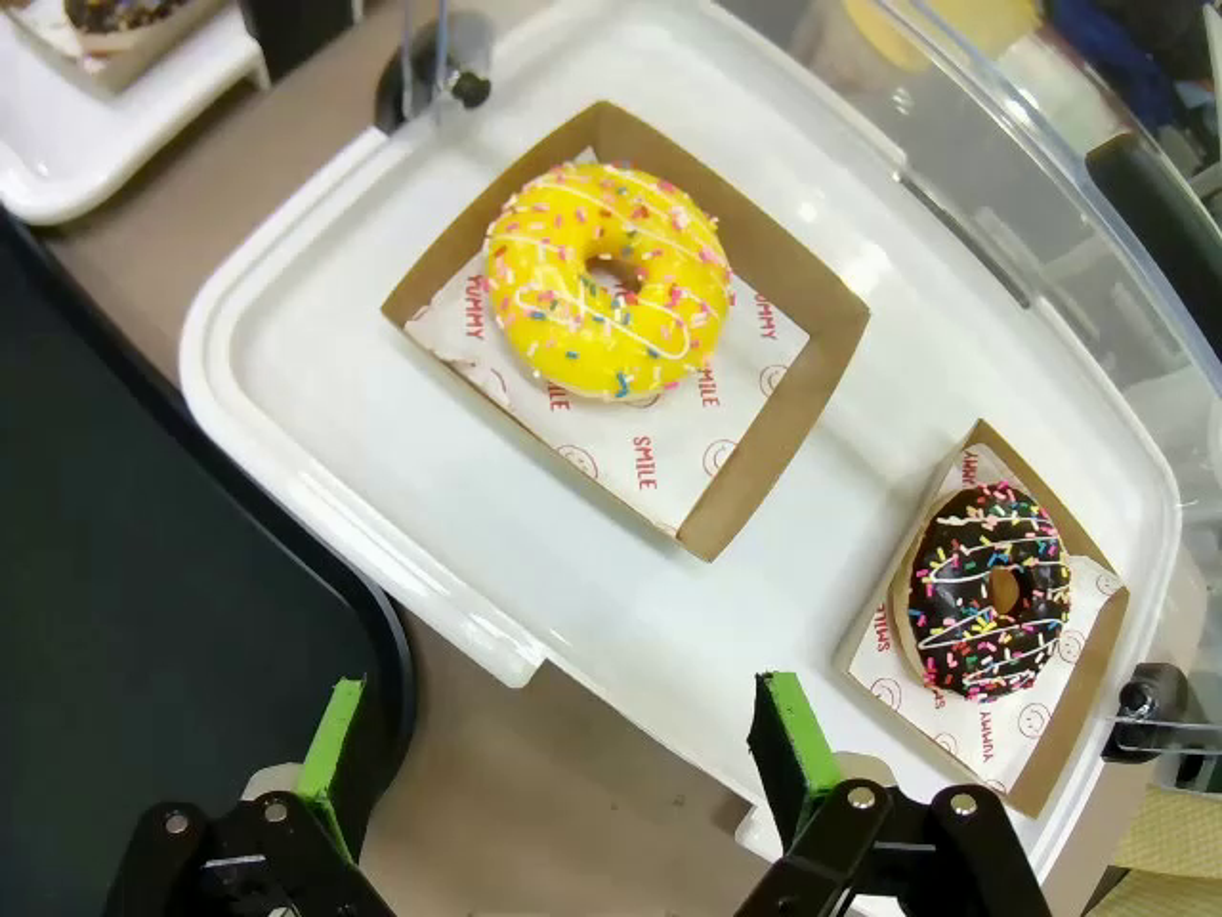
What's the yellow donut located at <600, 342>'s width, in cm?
around 8.8 centimetres
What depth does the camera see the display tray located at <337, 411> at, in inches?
around 9.4 inches
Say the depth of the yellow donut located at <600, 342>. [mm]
around 229 millimetres
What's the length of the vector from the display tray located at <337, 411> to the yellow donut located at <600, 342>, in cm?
around 9.9 centimetres
